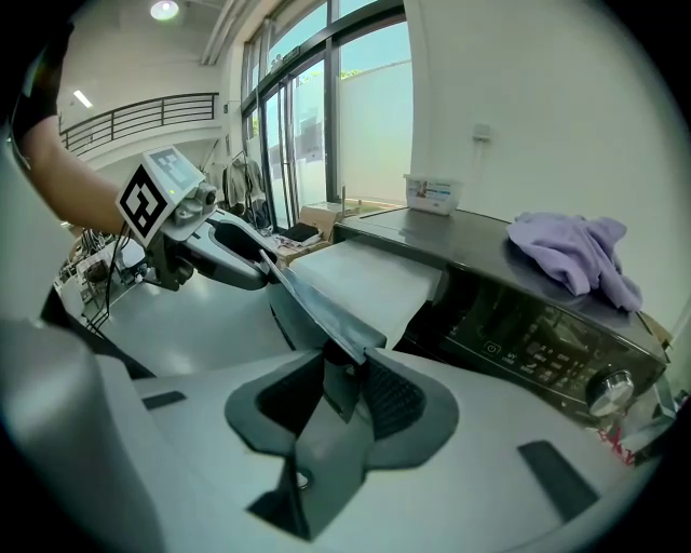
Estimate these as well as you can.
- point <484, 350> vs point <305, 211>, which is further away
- Point <305, 211>.
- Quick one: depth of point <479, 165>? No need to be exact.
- 58 cm.
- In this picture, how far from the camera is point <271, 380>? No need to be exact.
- 6 cm.
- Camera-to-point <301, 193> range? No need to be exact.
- 207 cm.
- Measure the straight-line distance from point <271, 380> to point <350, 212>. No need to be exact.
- 124 cm.
